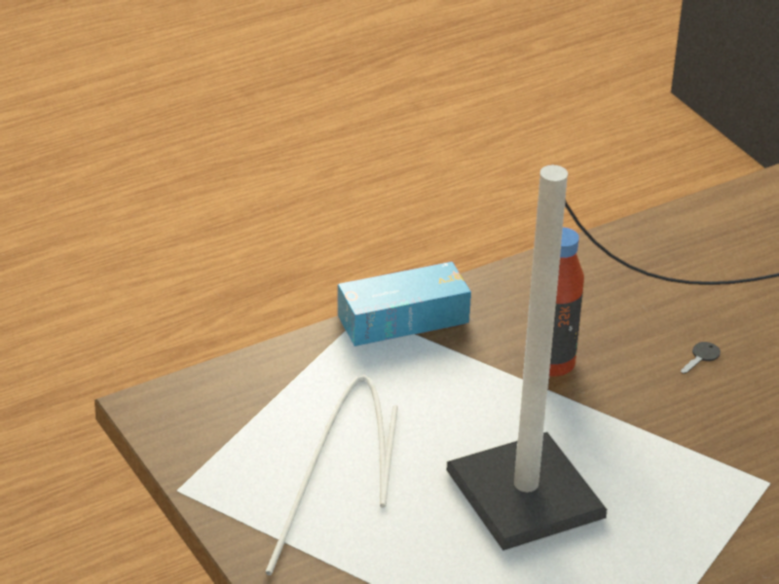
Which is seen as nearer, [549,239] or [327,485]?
[549,239]

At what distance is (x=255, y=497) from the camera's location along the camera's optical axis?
1.950 m

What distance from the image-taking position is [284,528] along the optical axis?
1.913m

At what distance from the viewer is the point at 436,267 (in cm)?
216.1

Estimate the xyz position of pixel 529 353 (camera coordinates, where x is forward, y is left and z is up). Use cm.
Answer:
(185.0, -11.9, -5.3)

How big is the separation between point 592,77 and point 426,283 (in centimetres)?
210.3

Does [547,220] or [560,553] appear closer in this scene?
[547,220]

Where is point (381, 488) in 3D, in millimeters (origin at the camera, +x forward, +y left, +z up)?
(1957, 7, -177)

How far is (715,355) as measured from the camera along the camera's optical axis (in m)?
2.123

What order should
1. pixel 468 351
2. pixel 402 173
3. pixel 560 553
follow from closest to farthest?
pixel 560 553
pixel 468 351
pixel 402 173

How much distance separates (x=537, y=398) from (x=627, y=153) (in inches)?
84.45

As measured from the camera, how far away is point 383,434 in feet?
6.608

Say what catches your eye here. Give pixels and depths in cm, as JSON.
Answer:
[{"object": "box", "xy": [403, 304], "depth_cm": 211.3}]

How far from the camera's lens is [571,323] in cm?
206.1

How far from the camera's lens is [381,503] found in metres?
1.941

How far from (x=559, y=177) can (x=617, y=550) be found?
0.368 m

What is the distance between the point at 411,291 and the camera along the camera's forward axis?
2.129m

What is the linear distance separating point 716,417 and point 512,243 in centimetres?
170.1
